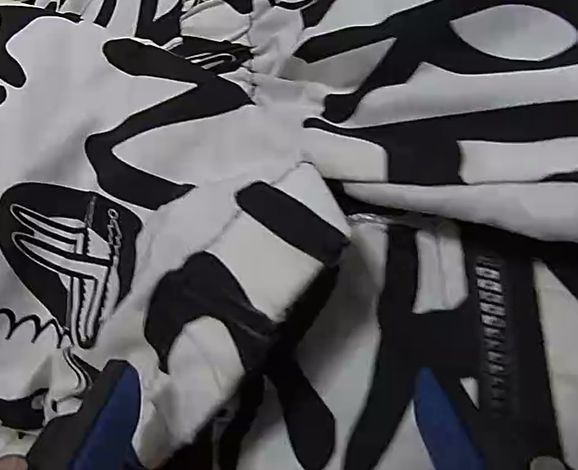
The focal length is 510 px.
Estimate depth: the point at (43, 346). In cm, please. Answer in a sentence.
Relative to the camera, the point at (43, 346) sits at a depth of 16 cm.
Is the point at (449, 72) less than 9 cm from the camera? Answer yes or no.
no
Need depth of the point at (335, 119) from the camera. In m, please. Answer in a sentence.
The point at (335, 119) has a depth from the camera of 0.17 m.
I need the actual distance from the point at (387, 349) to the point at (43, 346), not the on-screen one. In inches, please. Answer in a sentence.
Taking depth into account, the point at (387, 349) and the point at (43, 346) are 5 in apart.
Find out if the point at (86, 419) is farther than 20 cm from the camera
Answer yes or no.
no
